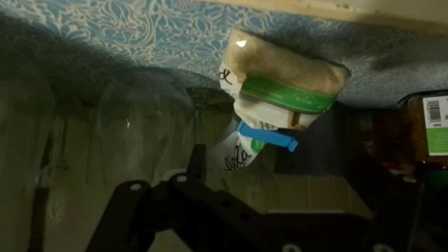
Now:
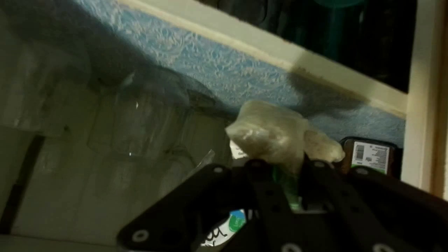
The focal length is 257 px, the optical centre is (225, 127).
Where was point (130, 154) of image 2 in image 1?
hidden
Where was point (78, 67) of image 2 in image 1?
[34, 95]
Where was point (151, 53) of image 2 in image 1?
[120, 52]
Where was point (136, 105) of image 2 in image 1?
[127, 123]
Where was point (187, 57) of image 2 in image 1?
[168, 42]
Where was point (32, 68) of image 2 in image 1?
out of view
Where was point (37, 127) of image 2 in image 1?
[3, 187]
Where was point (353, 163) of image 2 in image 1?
[428, 128]
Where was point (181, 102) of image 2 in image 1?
[182, 105]
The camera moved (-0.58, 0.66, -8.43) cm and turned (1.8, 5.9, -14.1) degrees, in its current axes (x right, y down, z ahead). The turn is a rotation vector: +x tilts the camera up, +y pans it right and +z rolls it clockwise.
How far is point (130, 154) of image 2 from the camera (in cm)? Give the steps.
In image 1: hidden, so can't triangulate
Estimated depth ~ 31.2 cm
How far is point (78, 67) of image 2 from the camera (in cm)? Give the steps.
In image 1: (34, 95)
Lens distortion: small
Without the rotation = (34, 95) rotated by (-1.8, -5.9, 14.1) degrees = (5, 48)
Parallax in x = 5 - 78 = -73 px
Pixels from centre = 5 - 225 = -220 px
Depth = (focal length * move right - pixels from centre * move ahead) / parallax = (257 * (-0.58) - (-220) * (-8.43)) / (-73) = (-149.06 - 1854.6) / (-73) = -2003.66 / (-73) = 27.4 cm
